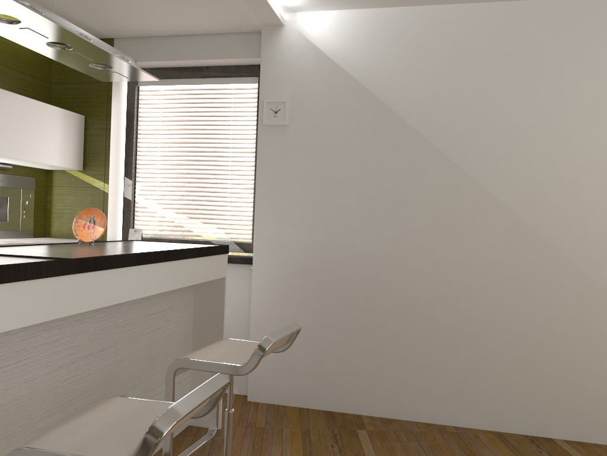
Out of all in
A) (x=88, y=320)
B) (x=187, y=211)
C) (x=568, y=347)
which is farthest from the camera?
(x=187, y=211)

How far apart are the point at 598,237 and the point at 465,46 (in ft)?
4.81

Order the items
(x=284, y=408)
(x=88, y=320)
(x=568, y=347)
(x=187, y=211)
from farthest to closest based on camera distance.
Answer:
1. (x=187, y=211)
2. (x=284, y=408)
3. (x=568, y=347)
4. (x=88, y=320)

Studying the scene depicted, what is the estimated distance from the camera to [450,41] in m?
3.44

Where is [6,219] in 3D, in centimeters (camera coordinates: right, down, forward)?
(-217, -6, 384)

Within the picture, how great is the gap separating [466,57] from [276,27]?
4.32 feet

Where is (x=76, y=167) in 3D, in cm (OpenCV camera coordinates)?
(-176, -47, 409)

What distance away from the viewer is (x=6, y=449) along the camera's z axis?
71.9 inches

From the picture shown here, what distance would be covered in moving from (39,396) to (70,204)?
254 cm

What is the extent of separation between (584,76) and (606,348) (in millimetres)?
1677

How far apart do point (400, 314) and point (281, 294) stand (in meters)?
0.83

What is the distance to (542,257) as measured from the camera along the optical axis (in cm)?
331

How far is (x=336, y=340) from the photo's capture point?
3.61 meters

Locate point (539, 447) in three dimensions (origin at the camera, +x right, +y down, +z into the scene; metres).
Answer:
(1.42, 1.31, 3.16)

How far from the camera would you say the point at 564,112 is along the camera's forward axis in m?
3.28

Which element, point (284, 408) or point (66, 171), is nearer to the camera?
point (284, 408)

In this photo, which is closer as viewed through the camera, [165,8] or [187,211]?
[165,8]

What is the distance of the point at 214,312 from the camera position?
3.24m

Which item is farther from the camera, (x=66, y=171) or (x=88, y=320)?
(x=66, y=171)

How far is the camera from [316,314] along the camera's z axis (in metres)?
3.64

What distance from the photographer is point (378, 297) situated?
11.6 ft

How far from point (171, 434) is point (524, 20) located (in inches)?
123

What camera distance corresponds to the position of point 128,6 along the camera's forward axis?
3.47 m
